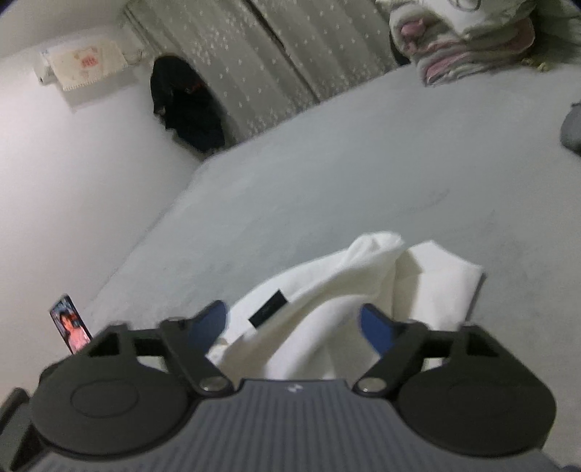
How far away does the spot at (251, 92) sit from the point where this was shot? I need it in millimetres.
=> 2201 mm
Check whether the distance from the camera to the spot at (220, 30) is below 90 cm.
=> no
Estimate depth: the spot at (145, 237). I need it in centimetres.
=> 116.4 cm
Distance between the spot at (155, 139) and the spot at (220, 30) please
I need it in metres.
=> 1.190 m
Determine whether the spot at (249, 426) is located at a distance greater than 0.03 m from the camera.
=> yes
